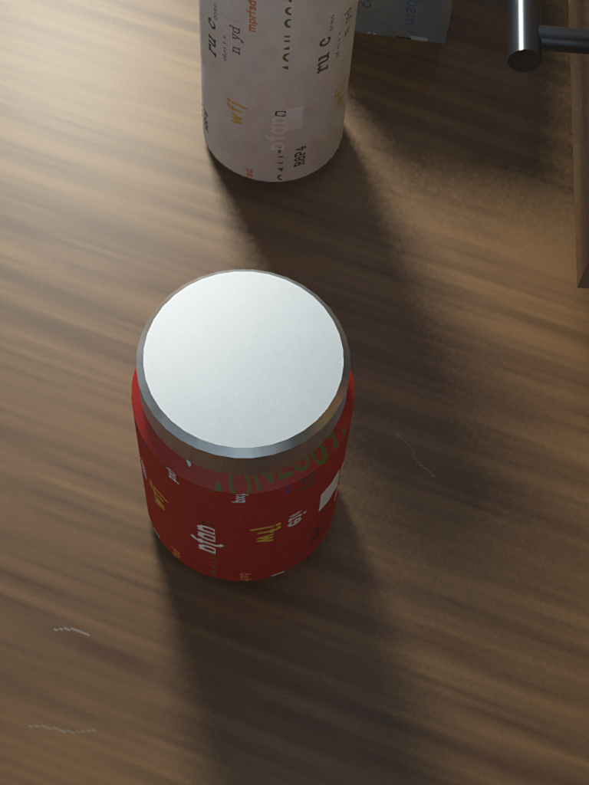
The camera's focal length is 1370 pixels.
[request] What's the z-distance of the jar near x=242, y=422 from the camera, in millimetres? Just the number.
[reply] 356
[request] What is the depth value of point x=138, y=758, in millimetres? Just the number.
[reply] 412
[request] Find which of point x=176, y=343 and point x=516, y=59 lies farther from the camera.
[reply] point x=516, y=59
